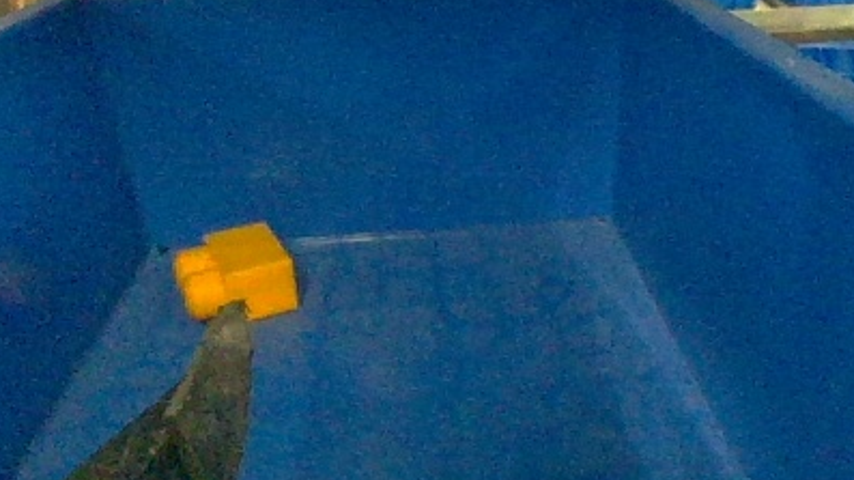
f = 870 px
1. Compute the distance along the gripper's forward axis from the finger tips to the yellow block. [millimetres] Number only.
332
2. which way to nudge the arm for the yellow block, left or right
left
